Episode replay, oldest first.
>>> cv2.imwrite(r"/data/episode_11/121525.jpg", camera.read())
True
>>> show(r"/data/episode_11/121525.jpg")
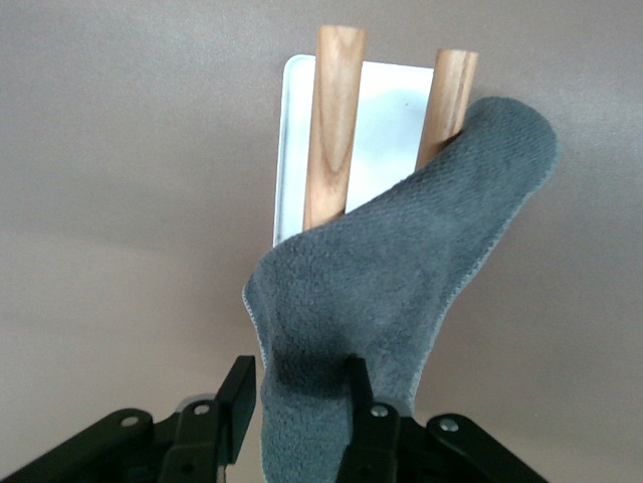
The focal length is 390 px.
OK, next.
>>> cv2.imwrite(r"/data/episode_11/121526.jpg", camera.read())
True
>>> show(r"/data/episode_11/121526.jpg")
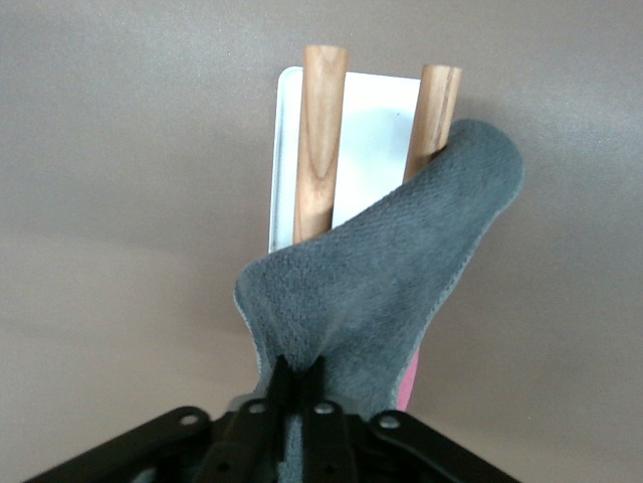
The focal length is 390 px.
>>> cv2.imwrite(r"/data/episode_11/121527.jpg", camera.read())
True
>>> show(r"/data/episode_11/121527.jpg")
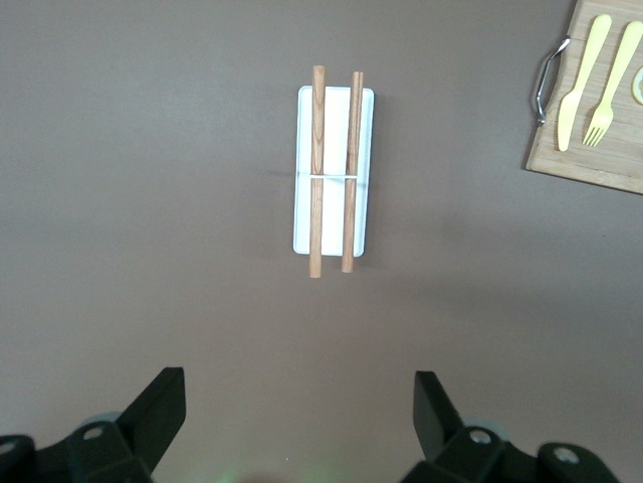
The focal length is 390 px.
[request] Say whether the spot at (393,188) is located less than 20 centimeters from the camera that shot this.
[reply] No.
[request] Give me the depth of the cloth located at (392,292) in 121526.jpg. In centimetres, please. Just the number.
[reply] 16.0
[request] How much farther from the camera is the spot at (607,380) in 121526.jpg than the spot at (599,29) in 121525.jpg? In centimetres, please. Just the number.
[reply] 8.9
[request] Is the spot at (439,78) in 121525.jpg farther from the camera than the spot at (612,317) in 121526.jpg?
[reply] No.
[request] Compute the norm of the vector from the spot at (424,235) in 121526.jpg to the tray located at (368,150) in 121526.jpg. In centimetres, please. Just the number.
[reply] 11.7
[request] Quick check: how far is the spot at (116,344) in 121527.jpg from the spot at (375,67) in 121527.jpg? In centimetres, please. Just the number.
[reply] 59.4
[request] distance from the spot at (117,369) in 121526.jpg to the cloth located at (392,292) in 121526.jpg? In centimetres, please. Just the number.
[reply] 28.2
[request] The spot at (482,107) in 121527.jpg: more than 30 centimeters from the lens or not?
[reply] Yes.
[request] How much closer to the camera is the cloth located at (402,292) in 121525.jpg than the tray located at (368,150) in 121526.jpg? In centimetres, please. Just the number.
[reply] 8.8
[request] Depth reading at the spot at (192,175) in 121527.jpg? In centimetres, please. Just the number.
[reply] 58.2
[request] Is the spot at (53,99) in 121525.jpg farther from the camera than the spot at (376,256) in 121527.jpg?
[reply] No.
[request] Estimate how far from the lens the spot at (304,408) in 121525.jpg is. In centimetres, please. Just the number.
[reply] 17.4
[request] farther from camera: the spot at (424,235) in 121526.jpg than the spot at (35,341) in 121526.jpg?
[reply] No.
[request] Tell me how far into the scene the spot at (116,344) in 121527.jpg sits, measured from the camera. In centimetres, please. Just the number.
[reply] 64.2
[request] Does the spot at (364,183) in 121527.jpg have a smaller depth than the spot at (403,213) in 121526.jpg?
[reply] No.
